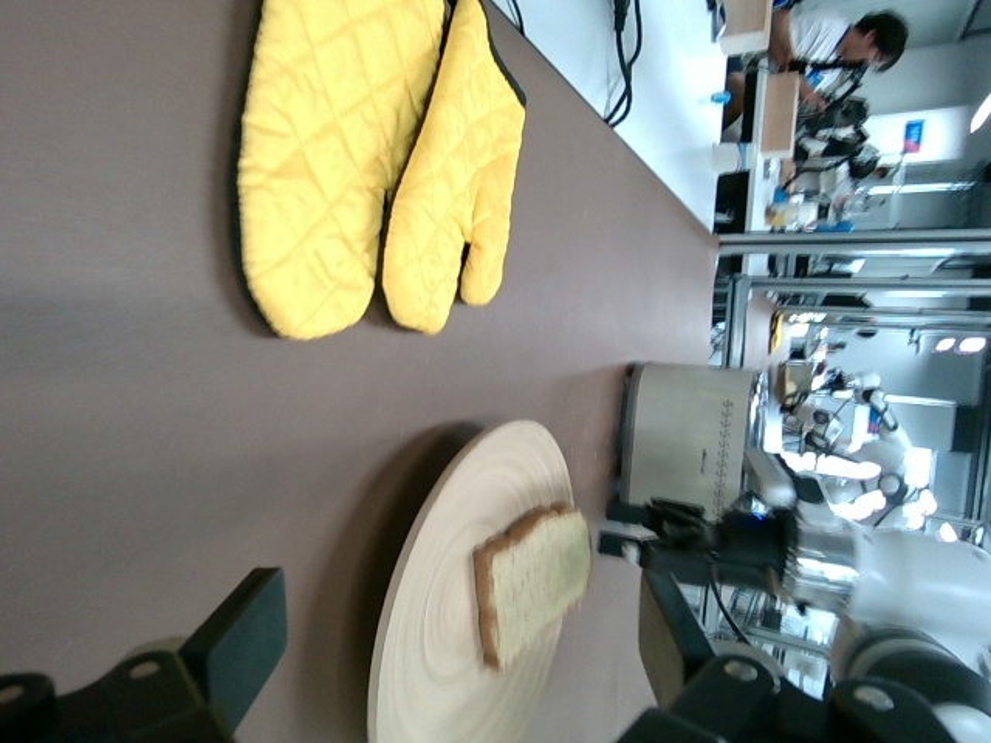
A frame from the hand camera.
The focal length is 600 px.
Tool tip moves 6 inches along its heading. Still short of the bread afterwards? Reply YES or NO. YES
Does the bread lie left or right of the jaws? right
